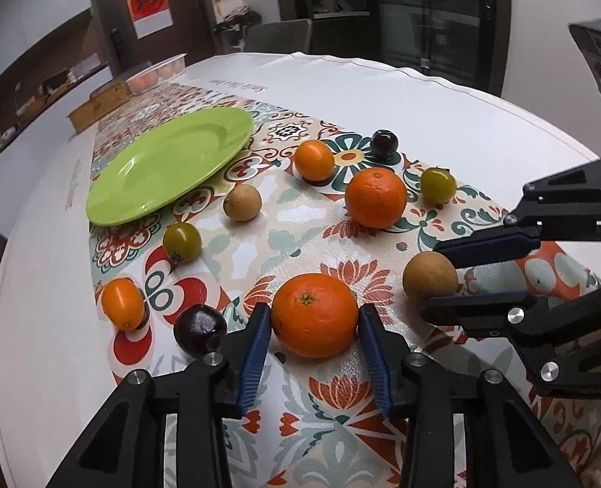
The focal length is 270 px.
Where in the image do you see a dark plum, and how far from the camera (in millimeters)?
(200,329), 122 millimeters

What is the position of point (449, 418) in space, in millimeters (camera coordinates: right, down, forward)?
(36, 44, 47)

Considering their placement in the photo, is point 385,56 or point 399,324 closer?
point 399,324

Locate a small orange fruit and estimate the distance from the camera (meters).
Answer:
(123,303), 0.135 meters

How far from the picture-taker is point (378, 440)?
0.092 meters

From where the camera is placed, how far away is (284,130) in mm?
281

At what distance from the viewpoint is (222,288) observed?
160mm

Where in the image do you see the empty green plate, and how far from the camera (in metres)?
[115, 204], 0.228 metres

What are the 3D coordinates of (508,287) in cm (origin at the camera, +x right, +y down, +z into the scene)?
(12.6, 2.7, 12.4)

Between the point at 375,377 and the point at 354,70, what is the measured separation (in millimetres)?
531

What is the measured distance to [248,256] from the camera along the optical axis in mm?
172

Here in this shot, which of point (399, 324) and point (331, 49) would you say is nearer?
point (399, 324)

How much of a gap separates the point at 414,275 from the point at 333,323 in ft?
0.151

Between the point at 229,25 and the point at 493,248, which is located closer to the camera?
the point at 493,248

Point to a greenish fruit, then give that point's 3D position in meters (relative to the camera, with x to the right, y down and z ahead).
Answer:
(182, 241), at (-0.078, -0.002, 0.163)

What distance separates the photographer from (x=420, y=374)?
66 mm

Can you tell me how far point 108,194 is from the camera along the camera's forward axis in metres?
0.246

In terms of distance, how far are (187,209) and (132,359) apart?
13.4 centimetres

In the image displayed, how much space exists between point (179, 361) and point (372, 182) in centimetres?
15.6

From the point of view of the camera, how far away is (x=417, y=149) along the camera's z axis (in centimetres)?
22.5

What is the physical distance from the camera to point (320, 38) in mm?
1688

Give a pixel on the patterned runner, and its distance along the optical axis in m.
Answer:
(275,226), 0.186 m
